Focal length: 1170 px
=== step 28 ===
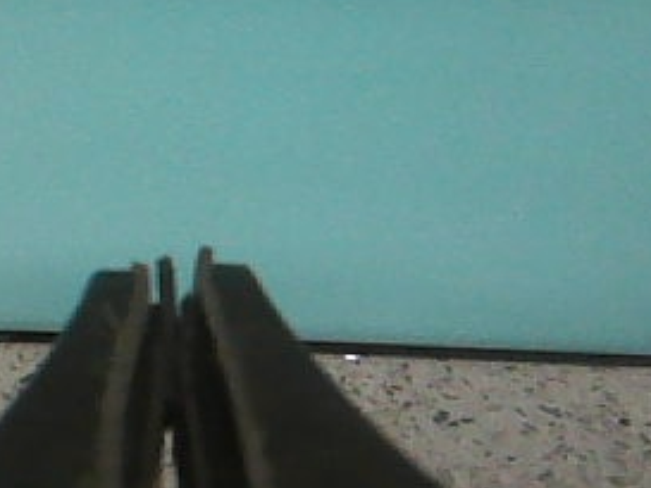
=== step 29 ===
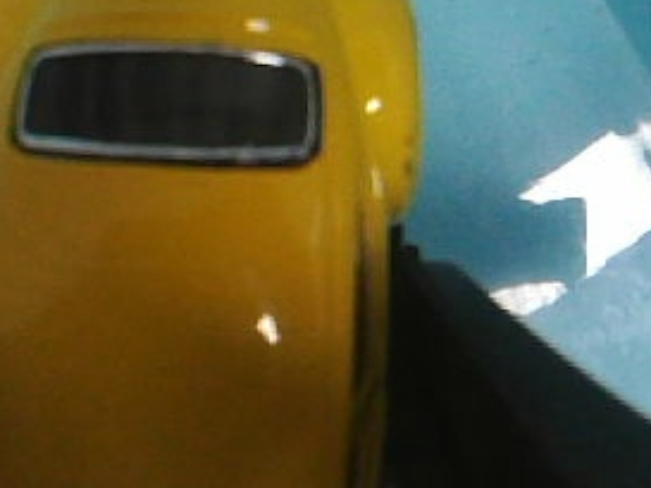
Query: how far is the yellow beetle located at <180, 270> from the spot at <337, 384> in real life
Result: That's roughly 0.6 in.
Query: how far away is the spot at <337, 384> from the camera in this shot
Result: 4.1 in.
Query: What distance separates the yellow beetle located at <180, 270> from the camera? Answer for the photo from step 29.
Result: Maybe 4.0 in.
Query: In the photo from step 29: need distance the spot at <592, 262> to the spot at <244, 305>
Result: Around 4.2 in, point to point.
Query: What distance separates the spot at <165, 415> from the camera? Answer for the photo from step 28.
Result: The camera is 4.7 in from the spot at <165, 415>.
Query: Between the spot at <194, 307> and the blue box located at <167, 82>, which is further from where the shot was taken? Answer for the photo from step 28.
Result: The blue box located at <167, 82> sits farther back.
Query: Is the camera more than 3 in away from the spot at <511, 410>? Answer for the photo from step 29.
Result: yes
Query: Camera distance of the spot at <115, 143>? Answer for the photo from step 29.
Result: Around 4.0 in.
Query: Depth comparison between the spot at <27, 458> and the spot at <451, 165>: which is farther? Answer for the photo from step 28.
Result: The farther one is the spot at <451, 165>.
